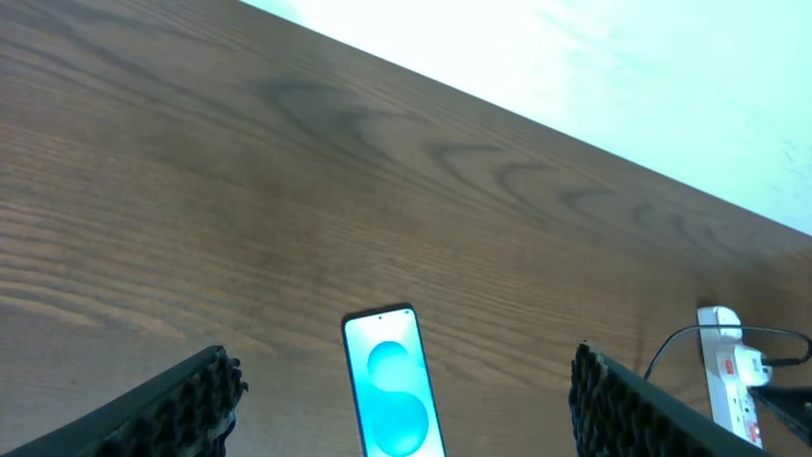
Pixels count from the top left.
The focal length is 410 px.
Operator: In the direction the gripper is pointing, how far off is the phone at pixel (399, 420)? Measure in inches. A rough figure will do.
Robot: 7
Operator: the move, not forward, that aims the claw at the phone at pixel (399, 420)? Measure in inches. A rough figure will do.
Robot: left 0 / down 10
